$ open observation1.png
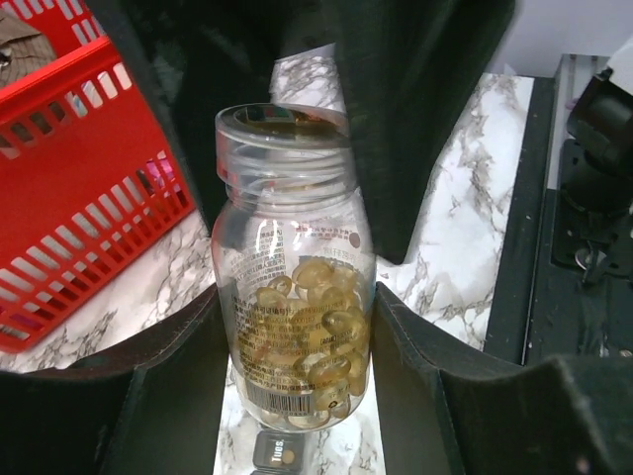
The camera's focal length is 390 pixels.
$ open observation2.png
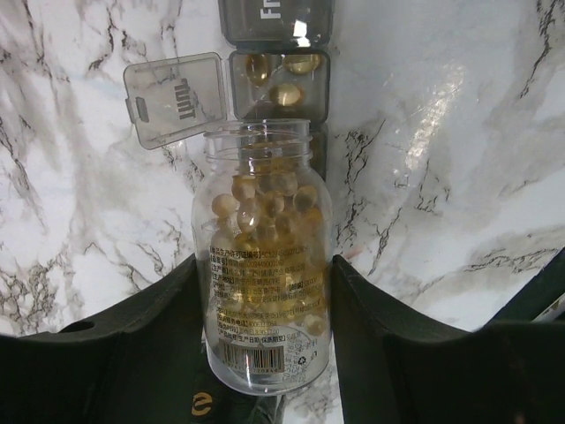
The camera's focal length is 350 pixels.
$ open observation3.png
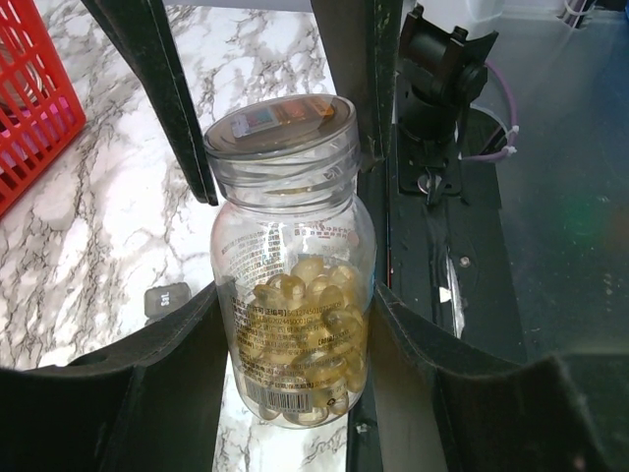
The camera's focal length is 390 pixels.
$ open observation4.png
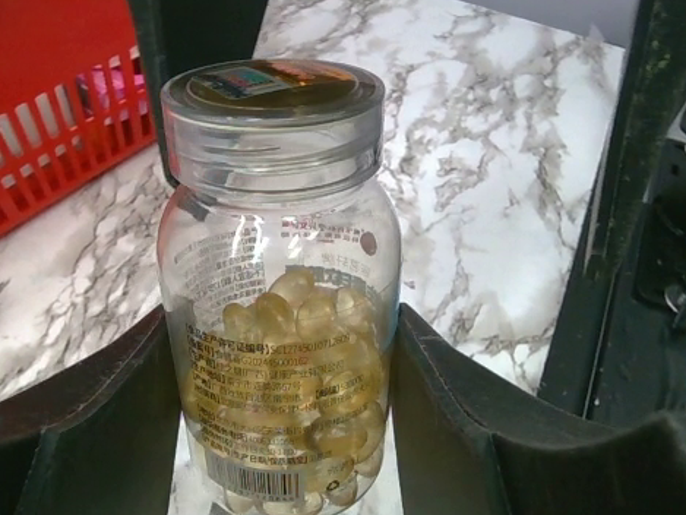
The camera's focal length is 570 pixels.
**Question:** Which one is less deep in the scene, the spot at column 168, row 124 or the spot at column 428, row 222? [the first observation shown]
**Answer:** spot at column 168, row 124

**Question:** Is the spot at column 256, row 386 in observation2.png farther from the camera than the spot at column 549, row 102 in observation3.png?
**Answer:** no

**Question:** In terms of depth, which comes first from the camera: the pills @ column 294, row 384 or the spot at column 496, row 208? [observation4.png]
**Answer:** pills @ column 294, row 384

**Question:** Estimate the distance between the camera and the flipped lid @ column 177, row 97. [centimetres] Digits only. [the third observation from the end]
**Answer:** 12.0

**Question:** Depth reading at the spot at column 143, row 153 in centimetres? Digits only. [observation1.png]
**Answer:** 39.7

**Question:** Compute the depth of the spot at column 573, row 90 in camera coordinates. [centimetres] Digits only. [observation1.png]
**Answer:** 56.1

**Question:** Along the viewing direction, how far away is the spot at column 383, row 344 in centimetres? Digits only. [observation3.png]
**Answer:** 10.5

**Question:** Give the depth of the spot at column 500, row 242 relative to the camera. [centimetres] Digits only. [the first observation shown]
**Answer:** 42.3

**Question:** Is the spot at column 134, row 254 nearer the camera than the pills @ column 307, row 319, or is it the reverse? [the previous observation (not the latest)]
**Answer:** pills @ column 307, row 319

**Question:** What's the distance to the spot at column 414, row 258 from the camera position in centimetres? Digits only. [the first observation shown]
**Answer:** 42.4

